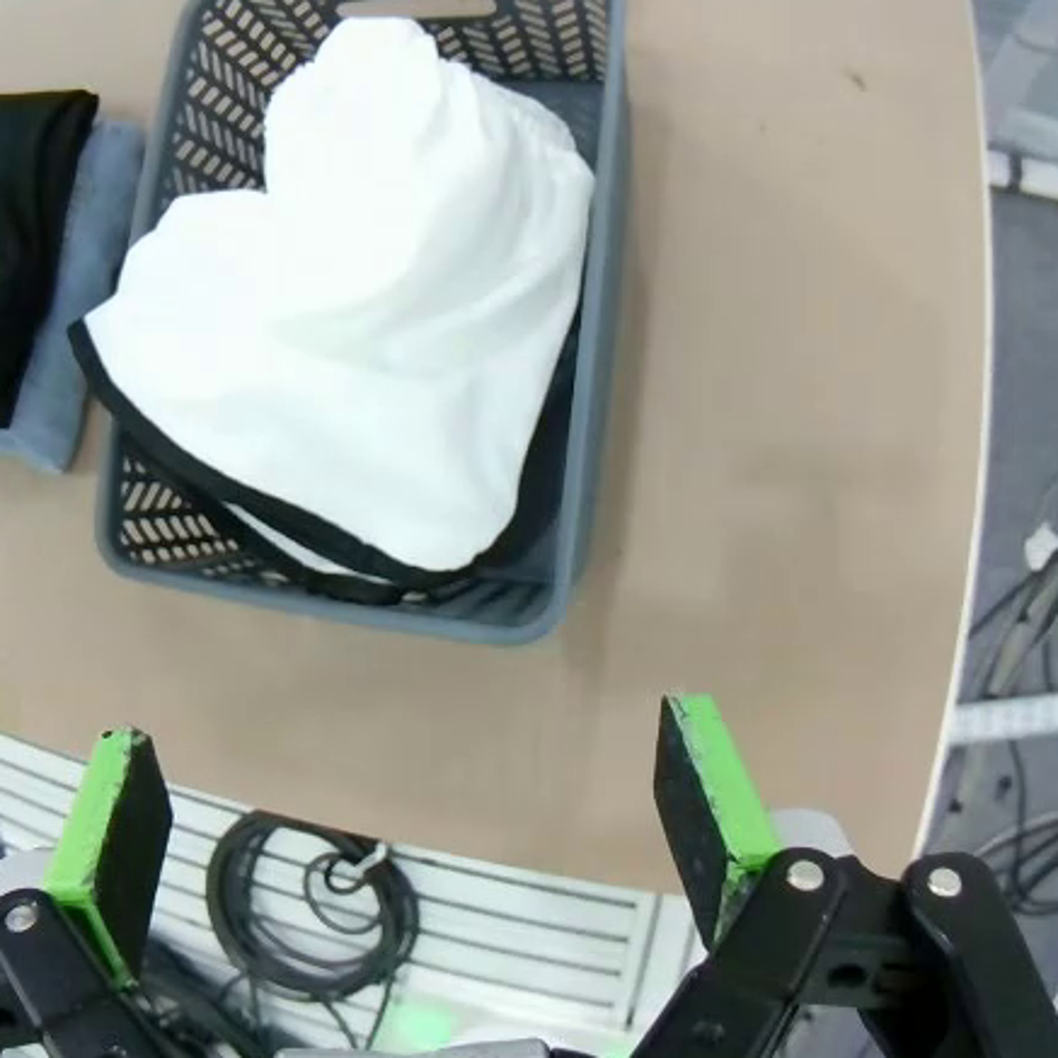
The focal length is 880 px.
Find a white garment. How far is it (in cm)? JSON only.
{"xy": [340, 332], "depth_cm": 33.1}
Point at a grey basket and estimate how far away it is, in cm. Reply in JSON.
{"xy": [550, 39], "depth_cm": 40.8}
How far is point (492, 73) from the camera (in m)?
0.456
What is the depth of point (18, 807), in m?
0.744
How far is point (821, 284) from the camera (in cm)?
41.9
